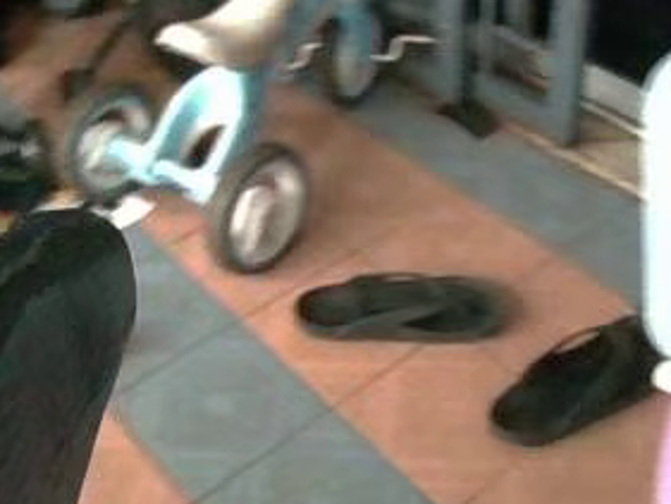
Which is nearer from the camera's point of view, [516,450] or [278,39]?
[516,450]

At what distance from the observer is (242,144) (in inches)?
48.66

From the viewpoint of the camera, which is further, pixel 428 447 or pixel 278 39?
pixel 278 39

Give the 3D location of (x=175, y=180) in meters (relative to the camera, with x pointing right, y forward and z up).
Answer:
(-0.205, 1.251, 0.092)

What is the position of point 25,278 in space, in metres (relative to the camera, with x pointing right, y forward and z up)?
(-0.025, 0.079, -0.002)

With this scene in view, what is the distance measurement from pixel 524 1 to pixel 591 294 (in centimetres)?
42.0

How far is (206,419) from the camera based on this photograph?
1.075m

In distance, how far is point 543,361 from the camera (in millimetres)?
1040

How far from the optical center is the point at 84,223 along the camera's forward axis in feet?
0.308

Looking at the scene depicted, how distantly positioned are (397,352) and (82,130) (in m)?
0.513

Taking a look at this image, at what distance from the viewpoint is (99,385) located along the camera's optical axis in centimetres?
9.5

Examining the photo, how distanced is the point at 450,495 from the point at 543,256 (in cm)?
35.3

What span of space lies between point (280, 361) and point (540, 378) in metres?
0.297

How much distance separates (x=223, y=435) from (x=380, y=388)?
17.9 centimetres

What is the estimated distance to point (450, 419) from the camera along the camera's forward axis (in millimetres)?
1039

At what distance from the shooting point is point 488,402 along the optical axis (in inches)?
41.39

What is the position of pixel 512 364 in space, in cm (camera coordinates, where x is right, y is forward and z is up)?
(19.9, 108.1, -12.6)

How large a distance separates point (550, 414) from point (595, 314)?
6.87 inches

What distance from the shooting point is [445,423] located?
1038 mm

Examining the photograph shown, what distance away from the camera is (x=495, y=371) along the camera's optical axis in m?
1.078
